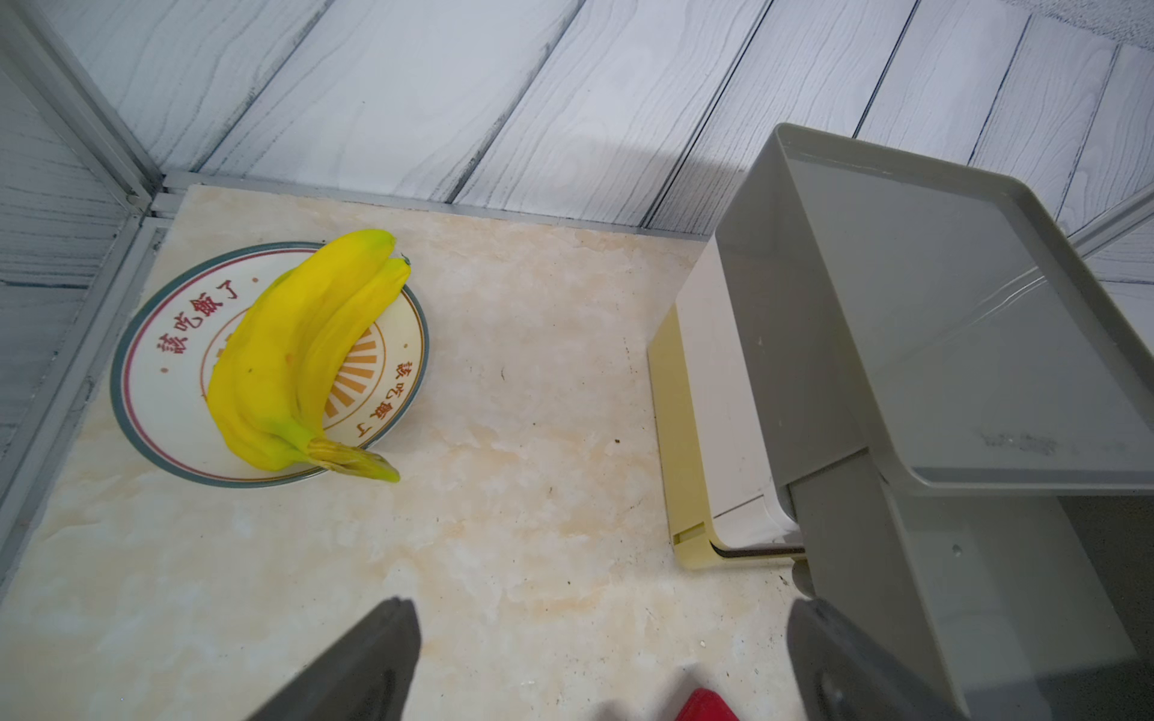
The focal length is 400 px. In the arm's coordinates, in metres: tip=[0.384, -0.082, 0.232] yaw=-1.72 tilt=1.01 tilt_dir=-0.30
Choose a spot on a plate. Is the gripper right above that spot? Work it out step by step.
Plate: at (182, 326)
Spot straight below the gripper: (515, 622)
Gap right in the picture ≈ -0.265 m
Gap up in the picture ≈ 0.180 m
Picture right, in the arm's axes = (cos(yaw), sin(yaw)) = (cos(-1.72), sin(-1.72)) = (-0.149, -0.989)
Picture up, in the arm's axes = (-sin(yaw), cos(yaw)) = (0.989, -0.149)
Move = gap right × picture right + gap up × picture up = -0.265 × (-0.149, -0.989) + 0.180 × (0.989, -0.149) = (0.218, 0.235) m
New position = tip + move = (0.384, -0.082) + (0.218, 0.235) = (0.602, 0.153) m
Length of the move = √(0.218² + 0.235²) = 0.321 m
Lined up (within 0.02 m)? 0.321 ≥ 0.02, so no
